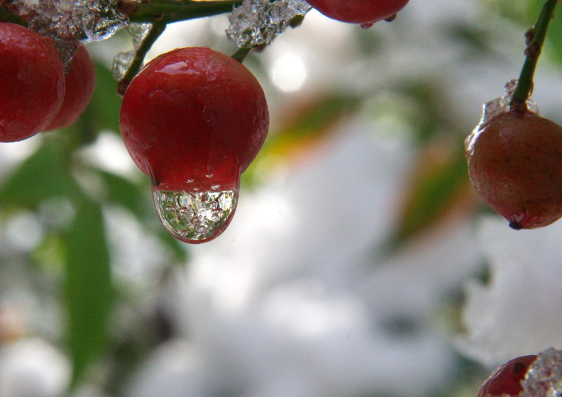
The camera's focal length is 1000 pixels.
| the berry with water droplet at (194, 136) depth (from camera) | 5.6 centimetres |
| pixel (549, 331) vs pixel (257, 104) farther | Pixel (549, 331) |
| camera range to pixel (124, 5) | 5.6 centimetres |
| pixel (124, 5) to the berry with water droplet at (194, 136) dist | 0.8 centimetres |
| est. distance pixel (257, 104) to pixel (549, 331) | 3.5 centimetres |
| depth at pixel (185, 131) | 5.6 centimetres |
